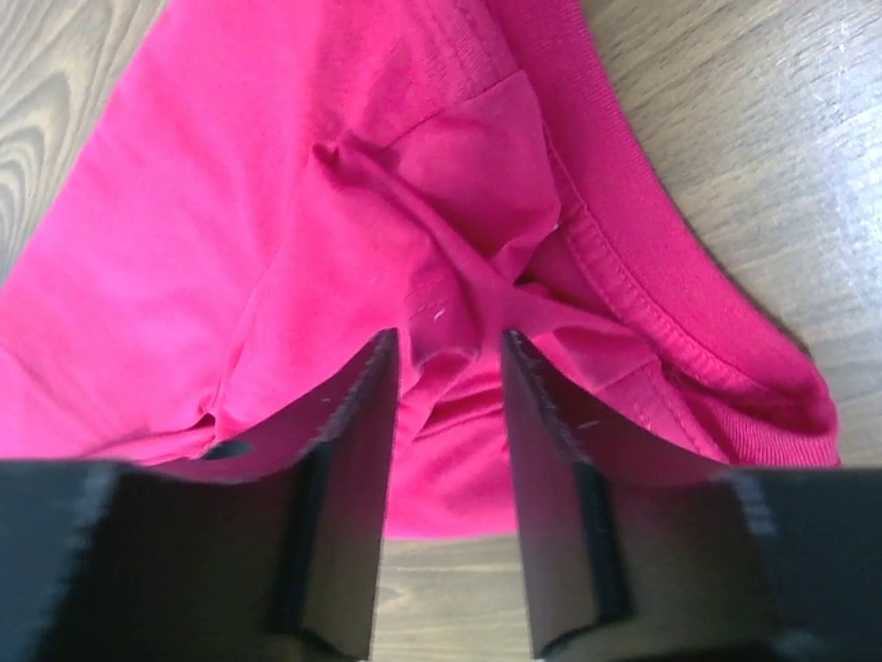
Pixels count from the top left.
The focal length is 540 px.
> How far laterally do the gripper fingers have to travel to be aligned with the fabric at [305, 178]? (Unit: meters) Reply in plain English.
Roughly 0.037 metres to the left for the fabric at [305, 178].
> From the tips of the fingers, how far forward along the approach axis is the fabric at [305, 178]? (Unit: meters) Reply in plain English.
0.046 metres along the approach axis.
